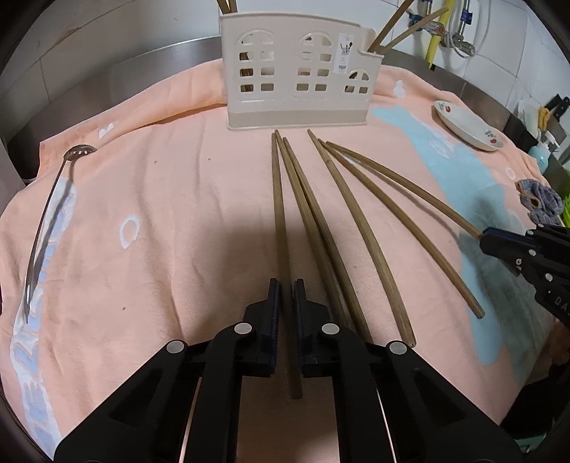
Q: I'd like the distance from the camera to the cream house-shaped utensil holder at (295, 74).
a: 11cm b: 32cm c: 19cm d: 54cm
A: c: 19cm
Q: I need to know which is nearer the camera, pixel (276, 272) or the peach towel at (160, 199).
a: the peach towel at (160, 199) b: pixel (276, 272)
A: b: pixel (276, 272)
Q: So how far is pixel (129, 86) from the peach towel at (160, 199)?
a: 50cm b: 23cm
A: b: 23cm
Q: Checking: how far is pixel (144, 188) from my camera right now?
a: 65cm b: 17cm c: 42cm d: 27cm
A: b: 17cm
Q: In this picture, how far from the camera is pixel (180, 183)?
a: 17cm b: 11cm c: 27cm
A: a: 17cm
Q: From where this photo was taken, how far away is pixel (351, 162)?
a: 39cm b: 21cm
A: b: 21cm
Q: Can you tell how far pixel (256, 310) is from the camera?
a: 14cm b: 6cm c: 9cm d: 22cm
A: c: 9cm
